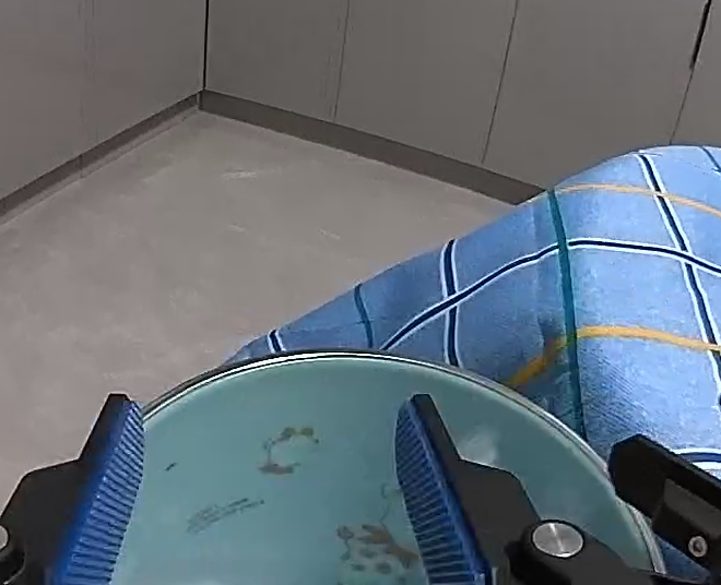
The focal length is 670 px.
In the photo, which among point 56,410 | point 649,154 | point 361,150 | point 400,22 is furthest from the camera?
point 361,150

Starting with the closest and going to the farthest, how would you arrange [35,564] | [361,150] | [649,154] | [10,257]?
[35,564]
[649,154]
[10,257]
[361,150]

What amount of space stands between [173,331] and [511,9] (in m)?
1.002

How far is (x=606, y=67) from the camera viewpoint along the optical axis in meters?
1.378

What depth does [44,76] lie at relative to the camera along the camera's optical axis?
1.212 metres

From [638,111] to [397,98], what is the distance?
0.594m

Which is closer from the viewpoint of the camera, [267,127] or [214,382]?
[214,382]

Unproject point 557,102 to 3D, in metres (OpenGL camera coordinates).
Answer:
(0.465, 0.429, -1.470)

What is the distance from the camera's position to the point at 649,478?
5.93 inches

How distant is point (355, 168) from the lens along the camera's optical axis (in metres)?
1.716

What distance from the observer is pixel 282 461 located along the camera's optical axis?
0.310 meters

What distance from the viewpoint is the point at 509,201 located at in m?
1.661

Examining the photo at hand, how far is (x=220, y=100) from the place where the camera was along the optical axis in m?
1.820

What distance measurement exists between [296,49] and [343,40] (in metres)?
0.138

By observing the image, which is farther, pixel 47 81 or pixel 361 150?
pixel 361 150

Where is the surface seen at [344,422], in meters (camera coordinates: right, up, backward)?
(-0.007, -0.060, -0.307)

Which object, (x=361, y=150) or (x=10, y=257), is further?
(x=361, y=150)

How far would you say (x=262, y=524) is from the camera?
32.5 cm

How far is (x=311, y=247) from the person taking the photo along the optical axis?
1413 mm

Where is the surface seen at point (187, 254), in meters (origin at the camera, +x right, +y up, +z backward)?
(-0.349, 0.075, -1.329)

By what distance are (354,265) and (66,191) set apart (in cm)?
68.3

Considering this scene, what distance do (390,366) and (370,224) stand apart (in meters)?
1.237

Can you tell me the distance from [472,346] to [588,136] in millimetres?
1274
